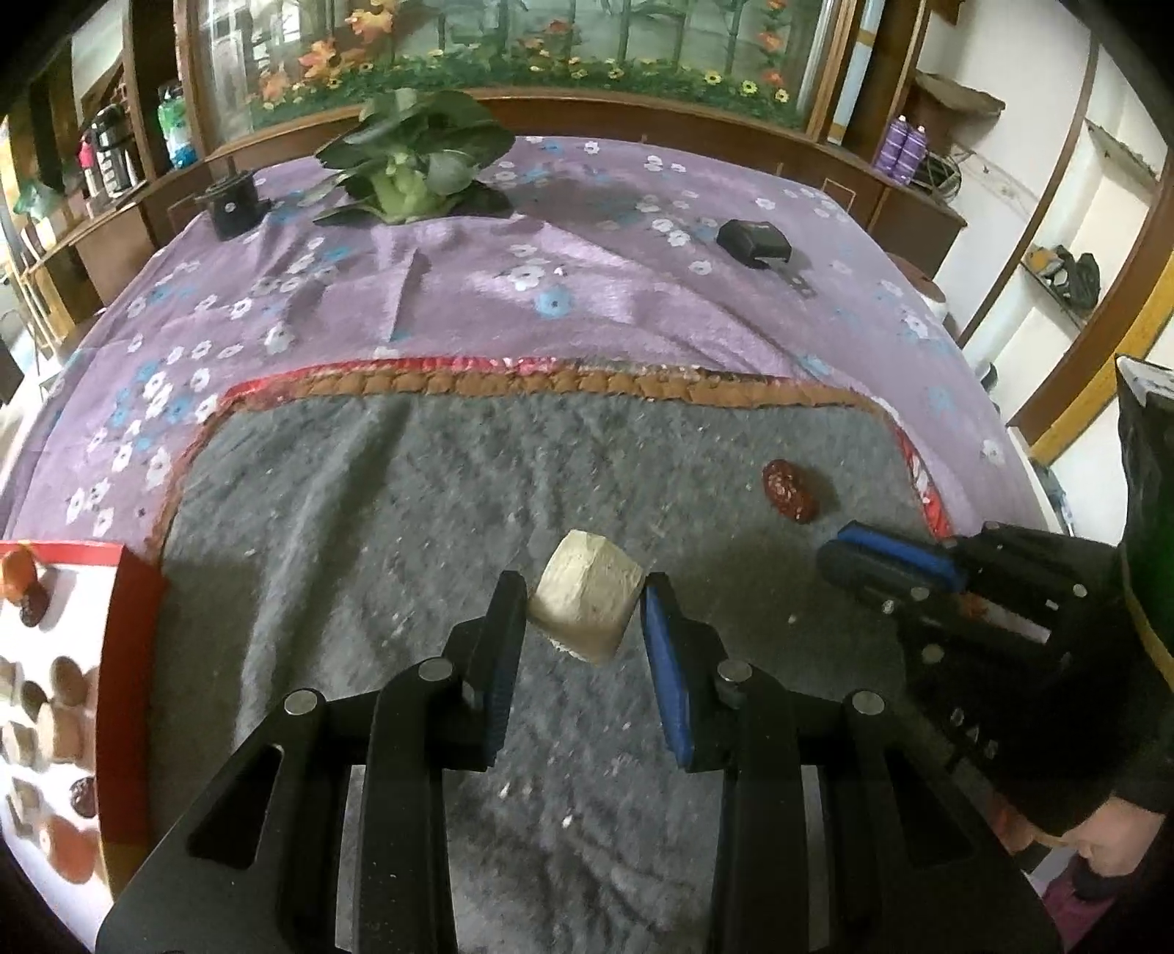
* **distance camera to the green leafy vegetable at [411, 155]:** 257 millimeters.
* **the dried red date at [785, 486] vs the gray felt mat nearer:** The gray felt mat.
